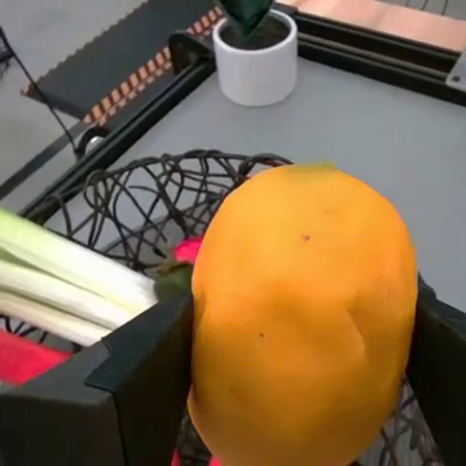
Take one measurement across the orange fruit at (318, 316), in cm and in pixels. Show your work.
True span: about 4.8 cm
Edges: (194, 311), (414, 321)
Span in the image = sqrt((414 - 194)^2 + (321 - 311)^2) = 220 px
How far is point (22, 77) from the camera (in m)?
2.172
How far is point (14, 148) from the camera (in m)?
1.859
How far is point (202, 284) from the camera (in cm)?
9.5
